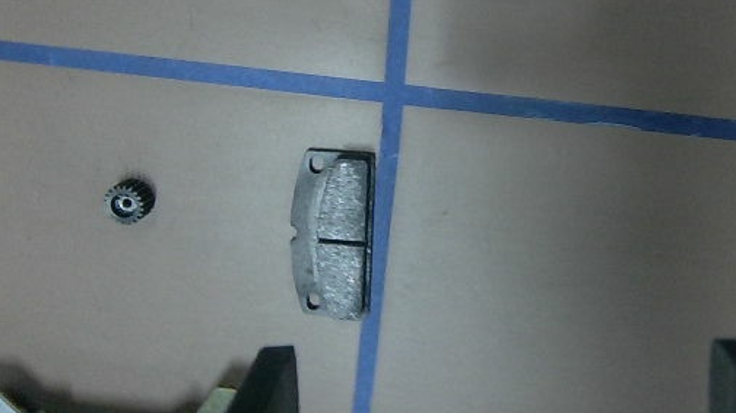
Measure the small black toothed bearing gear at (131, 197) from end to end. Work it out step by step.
Physical span ≈ 2.4 cm
Edge pixels: (112, 217), (147, 182)
Apparent span = √((147 - 112)² + (217 - 182)²) = 49 px
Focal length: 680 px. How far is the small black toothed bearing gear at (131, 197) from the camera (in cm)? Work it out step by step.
Depth = focal length × physical span / apparent span = 680 × 2.4 / 49 = 33.3 cm
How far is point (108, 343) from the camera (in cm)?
36.7
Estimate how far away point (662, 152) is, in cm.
32.6
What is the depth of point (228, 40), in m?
0.326
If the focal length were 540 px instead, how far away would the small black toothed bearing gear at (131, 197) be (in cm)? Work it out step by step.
Depth = focal length × physical span / apparent span = 540 × 2.4 / 49 = 26.4 cm
